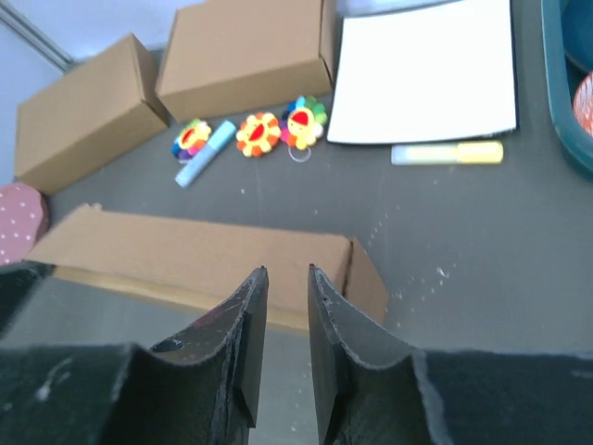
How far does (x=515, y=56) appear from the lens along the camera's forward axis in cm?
43.1

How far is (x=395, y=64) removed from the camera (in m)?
0.471

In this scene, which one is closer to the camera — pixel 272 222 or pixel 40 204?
pixel 272 222

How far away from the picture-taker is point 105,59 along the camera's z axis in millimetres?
624

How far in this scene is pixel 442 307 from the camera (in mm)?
362

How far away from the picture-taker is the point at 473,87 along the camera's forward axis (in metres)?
0.420

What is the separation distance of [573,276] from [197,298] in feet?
1.101

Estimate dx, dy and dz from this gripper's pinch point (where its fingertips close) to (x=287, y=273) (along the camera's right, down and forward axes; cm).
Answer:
(-0.2, 0.9, 7.7)

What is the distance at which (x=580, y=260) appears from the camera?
336mm

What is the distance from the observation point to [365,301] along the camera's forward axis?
0.920 feet

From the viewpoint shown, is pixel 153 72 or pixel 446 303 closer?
pixel 446 303

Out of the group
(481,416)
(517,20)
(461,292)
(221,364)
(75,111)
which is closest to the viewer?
(481,416)

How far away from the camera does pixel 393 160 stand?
43.1cm

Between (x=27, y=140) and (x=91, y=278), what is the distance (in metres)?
0.482

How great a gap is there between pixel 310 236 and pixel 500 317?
226 millimetres

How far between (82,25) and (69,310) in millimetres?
575

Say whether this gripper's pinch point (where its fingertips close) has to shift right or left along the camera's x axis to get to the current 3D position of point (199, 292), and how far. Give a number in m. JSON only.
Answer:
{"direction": "left", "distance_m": 0.060}

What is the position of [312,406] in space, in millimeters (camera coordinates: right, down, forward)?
(17, 184, 368)

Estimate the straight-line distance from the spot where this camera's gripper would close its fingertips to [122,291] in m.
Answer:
0.184

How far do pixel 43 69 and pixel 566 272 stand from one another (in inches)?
39.31

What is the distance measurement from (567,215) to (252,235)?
0.315 metres

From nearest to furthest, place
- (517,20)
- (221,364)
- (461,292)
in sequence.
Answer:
1. (221,364)
2. (461,292)
3. (517,20)

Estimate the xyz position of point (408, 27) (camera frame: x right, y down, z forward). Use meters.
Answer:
(0.151, -0.268, 0.486)

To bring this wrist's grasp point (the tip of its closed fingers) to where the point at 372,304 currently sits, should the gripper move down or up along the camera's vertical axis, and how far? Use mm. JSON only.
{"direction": "down", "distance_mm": 47}

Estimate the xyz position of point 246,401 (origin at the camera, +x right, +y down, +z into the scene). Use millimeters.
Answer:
(-11, 39, 80)

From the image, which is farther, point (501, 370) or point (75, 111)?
point (75, 111)

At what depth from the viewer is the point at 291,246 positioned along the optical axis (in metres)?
0.238
